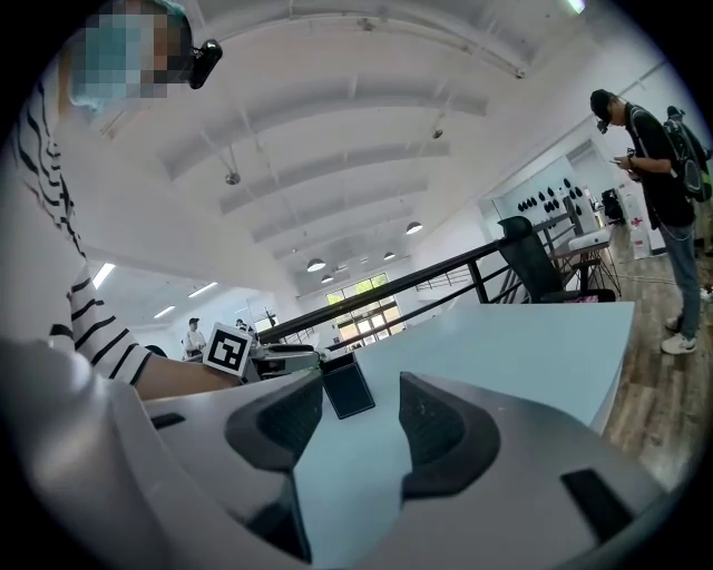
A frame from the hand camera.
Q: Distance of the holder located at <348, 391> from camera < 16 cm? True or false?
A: False
